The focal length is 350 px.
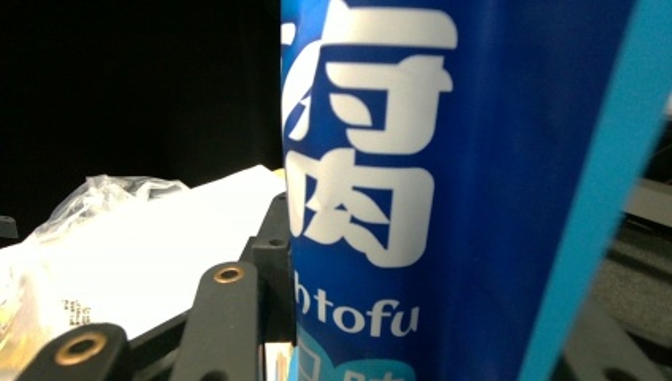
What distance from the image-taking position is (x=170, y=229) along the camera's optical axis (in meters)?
0.491

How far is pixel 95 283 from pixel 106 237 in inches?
2.81

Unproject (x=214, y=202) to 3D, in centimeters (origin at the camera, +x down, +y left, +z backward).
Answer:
(2.1, 20.5, -58.5)

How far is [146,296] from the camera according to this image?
39.4cm

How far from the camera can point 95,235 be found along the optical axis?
440mm

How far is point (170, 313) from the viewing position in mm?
374

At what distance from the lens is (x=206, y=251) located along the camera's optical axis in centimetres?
46.1

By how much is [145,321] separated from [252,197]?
0.275 meters

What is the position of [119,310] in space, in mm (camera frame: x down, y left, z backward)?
(132, 237, -376)

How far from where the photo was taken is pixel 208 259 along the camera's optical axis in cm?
44.9

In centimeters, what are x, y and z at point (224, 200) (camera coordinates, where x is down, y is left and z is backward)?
(1.8, 19.1, -59.2)

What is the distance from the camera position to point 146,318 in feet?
1.209

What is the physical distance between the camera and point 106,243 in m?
0.461

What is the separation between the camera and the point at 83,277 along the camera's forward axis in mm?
416
